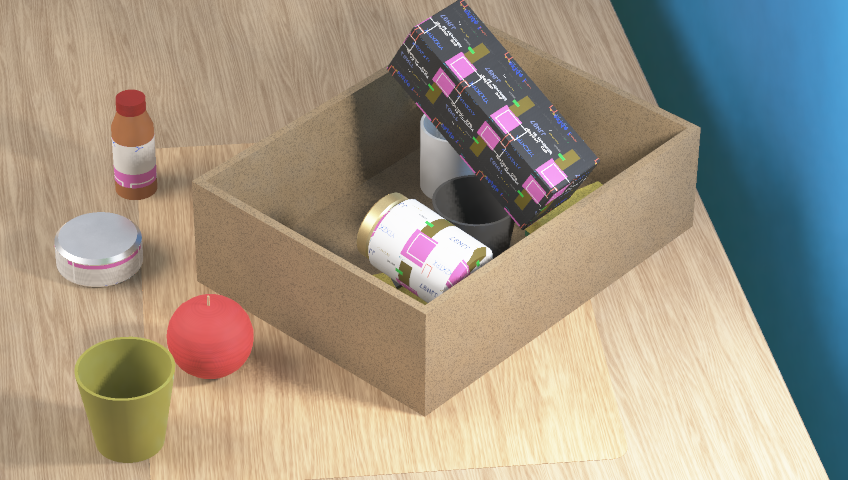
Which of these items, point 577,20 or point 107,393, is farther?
point 577,20

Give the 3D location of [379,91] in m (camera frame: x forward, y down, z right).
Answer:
(2.779, -0.149, -0.045)

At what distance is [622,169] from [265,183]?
368 millimetres

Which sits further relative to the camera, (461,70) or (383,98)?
(383,98)

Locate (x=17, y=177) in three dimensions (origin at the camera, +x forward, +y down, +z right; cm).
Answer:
(283.4, -6.4, -41.7)

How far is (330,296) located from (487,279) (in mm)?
149

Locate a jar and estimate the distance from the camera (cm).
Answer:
(418,246), 255.5 cm

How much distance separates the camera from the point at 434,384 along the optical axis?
2525 mm

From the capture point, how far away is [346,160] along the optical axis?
278.6 centimetres

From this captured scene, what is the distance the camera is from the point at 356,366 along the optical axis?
101.38 inches

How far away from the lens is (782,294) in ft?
9.393

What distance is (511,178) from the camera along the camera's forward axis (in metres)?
2.613

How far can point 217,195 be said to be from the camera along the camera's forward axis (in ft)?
8.550

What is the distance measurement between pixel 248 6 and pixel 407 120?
0.347 m

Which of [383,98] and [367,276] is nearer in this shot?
[367,276]

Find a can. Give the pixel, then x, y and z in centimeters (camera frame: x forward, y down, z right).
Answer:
(98, 249), at (267.8, 0.9, -31.5)

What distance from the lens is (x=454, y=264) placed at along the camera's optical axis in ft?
8.325

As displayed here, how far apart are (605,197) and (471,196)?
152 millimetres

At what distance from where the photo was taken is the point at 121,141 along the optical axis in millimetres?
2762
